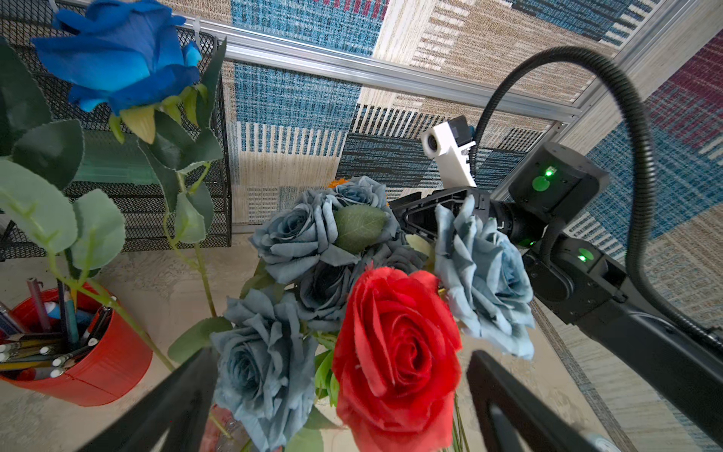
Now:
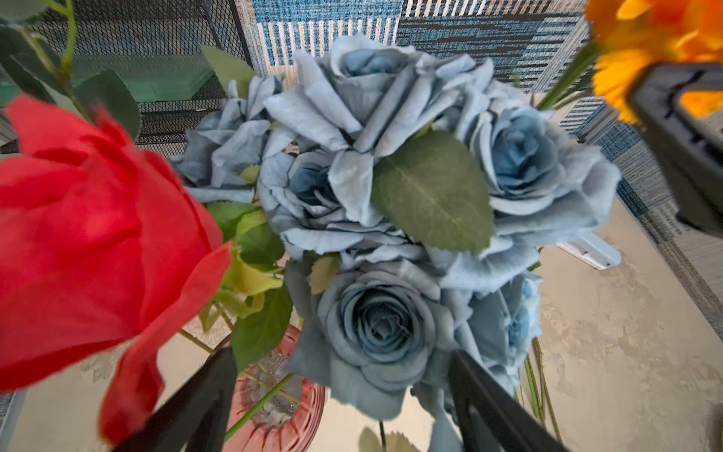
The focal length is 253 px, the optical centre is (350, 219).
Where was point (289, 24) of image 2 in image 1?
[264, 125]
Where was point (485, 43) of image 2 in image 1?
[406, 154]
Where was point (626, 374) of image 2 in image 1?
hidden
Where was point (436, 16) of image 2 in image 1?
[373, 134]
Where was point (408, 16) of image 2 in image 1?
[354, 132]
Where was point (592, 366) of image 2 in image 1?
hidden
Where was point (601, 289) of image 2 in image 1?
hidden
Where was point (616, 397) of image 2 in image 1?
hidden
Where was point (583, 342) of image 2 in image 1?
hidden
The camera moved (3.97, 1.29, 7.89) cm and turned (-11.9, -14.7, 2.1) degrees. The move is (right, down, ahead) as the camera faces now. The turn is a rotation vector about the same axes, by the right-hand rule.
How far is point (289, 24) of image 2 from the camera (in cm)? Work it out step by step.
Same point in image 1: (264, 125)
Lens distortion: small, but non-square pixels can throw off triangulation
Depth ~ 36.4 cm
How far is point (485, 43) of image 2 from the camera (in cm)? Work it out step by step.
Same point in image 1: (406, 154)
Lens distortion: small, but non-square pixels can throw off triangulation
Depth ~ 44.3 cm
